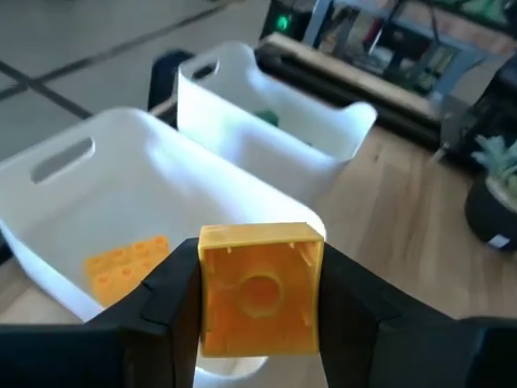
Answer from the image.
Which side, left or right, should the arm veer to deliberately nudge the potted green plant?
Right
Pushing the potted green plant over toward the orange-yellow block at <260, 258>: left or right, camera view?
Left
